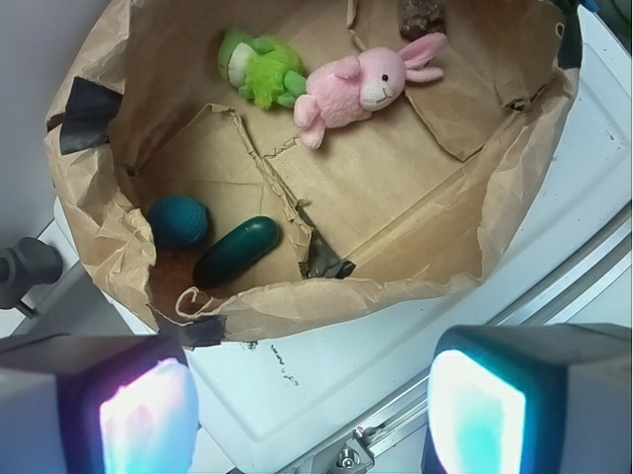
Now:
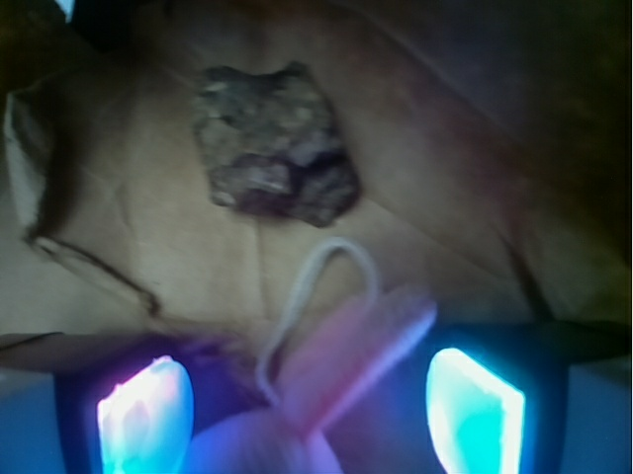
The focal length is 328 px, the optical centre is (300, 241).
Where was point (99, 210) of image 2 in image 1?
[361, 27]
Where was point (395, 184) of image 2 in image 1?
[458, 40]
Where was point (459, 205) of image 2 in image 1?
[478, 52]
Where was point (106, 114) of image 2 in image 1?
out of view
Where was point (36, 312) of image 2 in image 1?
[332, 56]
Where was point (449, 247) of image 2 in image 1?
[471, 65]
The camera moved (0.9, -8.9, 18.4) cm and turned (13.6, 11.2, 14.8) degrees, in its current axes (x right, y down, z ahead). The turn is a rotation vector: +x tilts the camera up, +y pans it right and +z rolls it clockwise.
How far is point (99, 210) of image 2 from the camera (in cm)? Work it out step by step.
Match in image 1: (361, 27)
Lens distortion: too large to triangulate
Depth ≈ 7.3 cm
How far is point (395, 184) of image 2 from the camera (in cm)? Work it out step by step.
Match in image 1: (458, 40)
Lens distortion: too large to triangulate
Depth ≈ 7.9 cm
